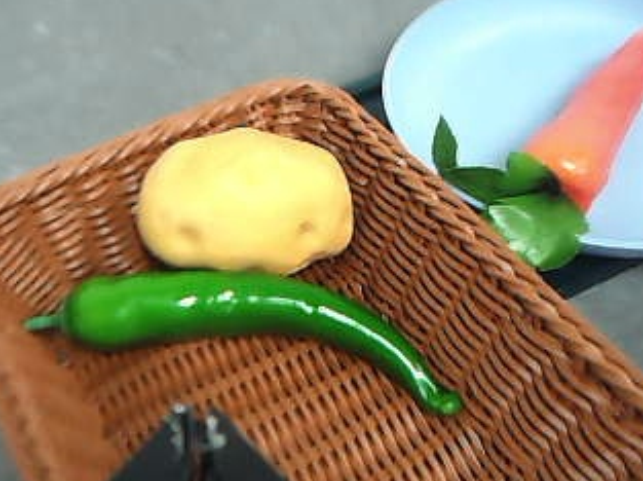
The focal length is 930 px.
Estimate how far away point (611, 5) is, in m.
0.515
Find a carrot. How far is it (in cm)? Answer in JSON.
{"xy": [576, 146], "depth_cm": 41.7}
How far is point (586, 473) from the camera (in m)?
0.319
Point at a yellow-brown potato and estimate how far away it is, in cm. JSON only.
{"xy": [233, 200], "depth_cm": 36.5}
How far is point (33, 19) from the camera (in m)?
0.570
